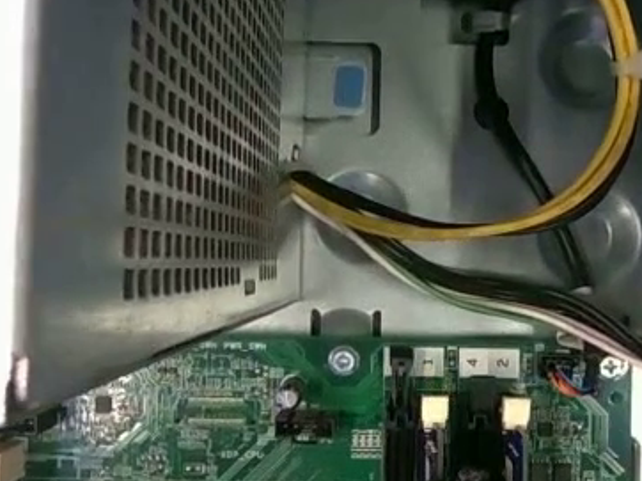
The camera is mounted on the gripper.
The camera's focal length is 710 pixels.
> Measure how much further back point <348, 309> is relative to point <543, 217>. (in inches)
2.2 inches
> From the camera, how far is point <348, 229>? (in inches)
7.1 inches
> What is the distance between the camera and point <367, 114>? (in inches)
8.0 inches
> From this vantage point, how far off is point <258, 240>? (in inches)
5.6 inches
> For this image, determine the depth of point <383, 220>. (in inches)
6.6 inches
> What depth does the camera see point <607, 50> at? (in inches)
7.8 inches
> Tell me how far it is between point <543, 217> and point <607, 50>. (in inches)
3.2 inches
